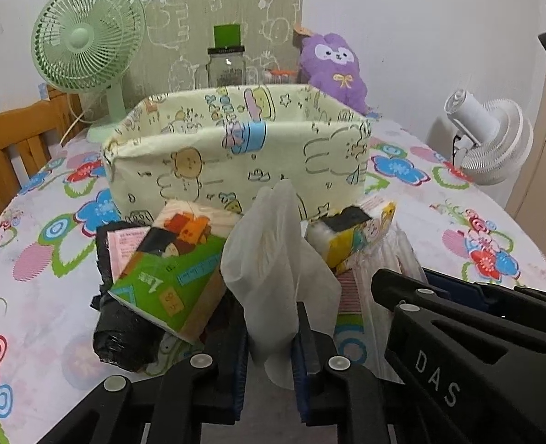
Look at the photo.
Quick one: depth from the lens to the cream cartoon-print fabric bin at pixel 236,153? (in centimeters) The cream cartoon-print fabric bin at pixel 236,153 appears at a camera distance of 18.3 centimetres.
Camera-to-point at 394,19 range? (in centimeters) In this image, the depth of the point at 394,19 is roughly 55.7 centimetres.
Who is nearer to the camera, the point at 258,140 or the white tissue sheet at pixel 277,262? Of the point at 258,140 and the white tissue sheet at pixel 277,262, the shallower in depth is the white tissue sheet at pixel 277,262.
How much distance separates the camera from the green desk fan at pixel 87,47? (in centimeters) In this image, the depth of the green desk fan at pixel 87,47 is roughly 31.4 centimetres.
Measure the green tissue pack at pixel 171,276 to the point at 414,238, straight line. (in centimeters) The real-world distance between the green tissue pack at pixel 171,276 and the point at 414,238 is approximately 21.0 centimetres.
